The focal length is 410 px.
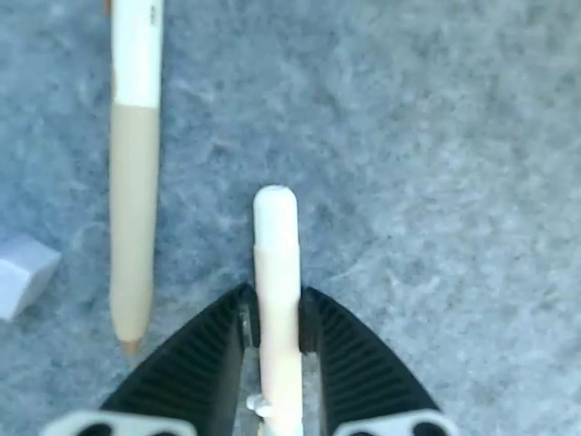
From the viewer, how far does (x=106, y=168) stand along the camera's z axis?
11.3 centimetres

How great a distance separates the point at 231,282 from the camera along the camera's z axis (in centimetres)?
12.2

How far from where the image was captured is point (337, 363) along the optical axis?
92 mm

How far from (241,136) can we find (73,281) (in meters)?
0.067

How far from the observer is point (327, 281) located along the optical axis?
0.401 feet

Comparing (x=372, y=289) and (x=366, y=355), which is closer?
(x=366, y=355)

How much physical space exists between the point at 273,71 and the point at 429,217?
0.194 feet

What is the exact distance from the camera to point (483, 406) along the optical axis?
13.5 cm

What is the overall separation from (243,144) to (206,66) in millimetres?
22

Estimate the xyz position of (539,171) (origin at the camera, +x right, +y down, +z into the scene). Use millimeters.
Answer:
(66, -13, 114)

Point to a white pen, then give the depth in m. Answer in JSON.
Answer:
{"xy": [274, 240], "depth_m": 0.111}

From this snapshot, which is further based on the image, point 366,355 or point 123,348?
point 123,348

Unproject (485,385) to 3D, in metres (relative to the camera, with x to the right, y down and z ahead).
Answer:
(0.059, 0.054, 0.133)

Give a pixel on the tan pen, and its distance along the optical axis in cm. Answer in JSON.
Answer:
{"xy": [132, 173], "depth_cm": 10.3}

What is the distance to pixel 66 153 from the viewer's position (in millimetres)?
112

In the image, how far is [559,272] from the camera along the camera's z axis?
12.3 centimetres

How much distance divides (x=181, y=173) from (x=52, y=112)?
3.7 centimetres

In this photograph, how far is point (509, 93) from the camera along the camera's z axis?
10.8 cm

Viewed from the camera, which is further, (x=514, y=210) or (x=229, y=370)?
(x=514, y=210)
